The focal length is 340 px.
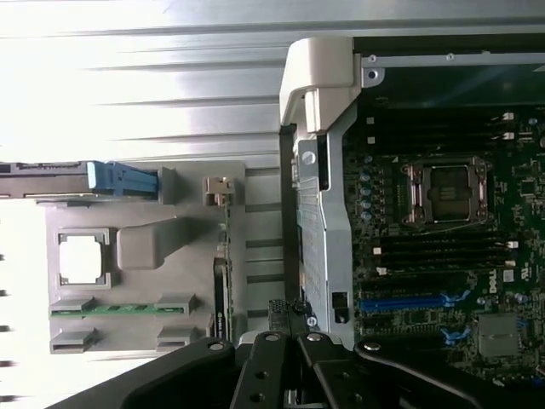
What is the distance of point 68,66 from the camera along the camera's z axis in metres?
0.366

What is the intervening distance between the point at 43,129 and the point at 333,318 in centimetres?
36.6

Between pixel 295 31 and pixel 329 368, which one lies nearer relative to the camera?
pixel 329 368

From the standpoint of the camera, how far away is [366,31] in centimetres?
37.0

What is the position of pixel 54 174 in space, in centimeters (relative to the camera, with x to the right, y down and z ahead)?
(-14.0, -2.2, 21.4)

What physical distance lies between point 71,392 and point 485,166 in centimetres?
52.5

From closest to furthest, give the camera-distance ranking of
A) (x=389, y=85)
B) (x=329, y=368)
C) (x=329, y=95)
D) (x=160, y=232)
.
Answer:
(x=329, y=368) < (x=329, y=95) < (x=160, y=232) < (x=389, y=85)

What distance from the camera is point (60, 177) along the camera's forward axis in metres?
0.214

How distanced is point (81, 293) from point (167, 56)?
0.276 metres

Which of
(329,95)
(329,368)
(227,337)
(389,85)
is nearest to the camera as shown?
(329,368)

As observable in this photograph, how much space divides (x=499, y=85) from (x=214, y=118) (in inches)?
10.84

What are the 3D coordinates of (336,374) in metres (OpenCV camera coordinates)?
(0.017, 0.042, 0.085)

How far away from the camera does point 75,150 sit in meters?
0.367

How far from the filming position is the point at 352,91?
207 mm

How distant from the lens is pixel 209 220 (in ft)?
1.210

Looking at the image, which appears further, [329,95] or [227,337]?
[227,337]

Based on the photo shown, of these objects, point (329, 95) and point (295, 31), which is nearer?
point (329, 95)

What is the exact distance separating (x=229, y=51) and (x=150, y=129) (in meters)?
0.122

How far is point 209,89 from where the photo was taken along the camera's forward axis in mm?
369

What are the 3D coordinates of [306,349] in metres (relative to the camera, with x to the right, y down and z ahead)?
(0.010, 0.043, 0.101)

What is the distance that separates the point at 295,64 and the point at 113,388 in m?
0.195

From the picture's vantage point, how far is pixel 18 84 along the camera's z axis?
0.365 metres

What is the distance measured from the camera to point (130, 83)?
367 mm
